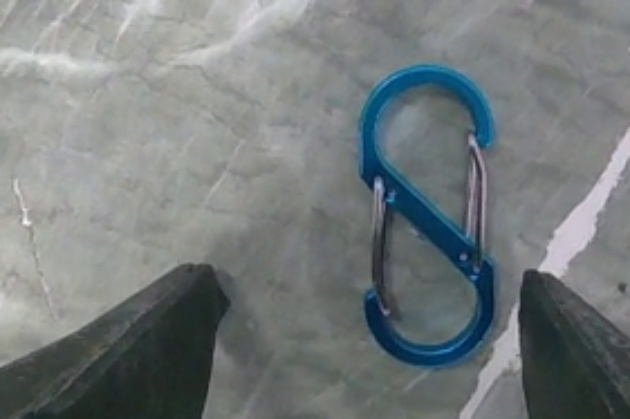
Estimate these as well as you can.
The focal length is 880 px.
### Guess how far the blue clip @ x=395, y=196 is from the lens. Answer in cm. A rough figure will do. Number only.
15

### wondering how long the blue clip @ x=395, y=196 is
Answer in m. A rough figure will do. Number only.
0.05

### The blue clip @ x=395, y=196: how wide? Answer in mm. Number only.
19

